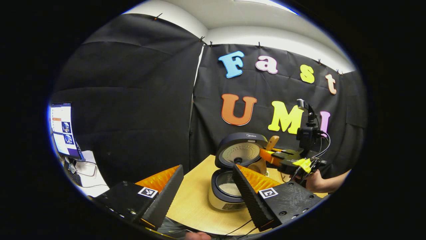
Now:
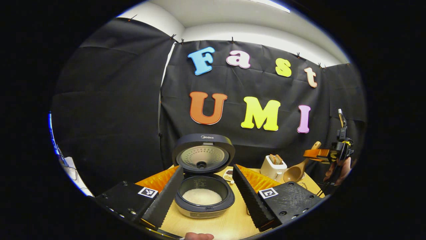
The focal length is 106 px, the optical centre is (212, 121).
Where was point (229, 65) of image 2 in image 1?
[258, 70]
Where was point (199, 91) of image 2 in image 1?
[230, 93]
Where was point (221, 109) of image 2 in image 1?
[251, 111]
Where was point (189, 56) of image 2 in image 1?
[220, 59]
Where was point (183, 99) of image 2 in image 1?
[215, 100]
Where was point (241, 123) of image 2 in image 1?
[268, 126]
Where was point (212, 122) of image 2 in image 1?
[242, 123]
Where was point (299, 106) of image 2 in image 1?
[321, 112]
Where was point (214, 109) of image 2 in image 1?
[244, 111]
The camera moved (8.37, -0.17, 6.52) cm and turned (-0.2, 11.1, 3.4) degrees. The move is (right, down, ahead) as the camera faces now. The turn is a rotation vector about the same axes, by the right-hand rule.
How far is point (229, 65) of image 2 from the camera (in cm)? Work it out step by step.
Match in image 1: (258, 70)
Lens distortion: too large to triangulate
Depth by eye ≈ 83.1 cm
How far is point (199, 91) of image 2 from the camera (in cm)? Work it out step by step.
Match in image 1: (230, 93)
Lens distortion: too large to triangulate
Depth by eye ≈ 87.7 cm
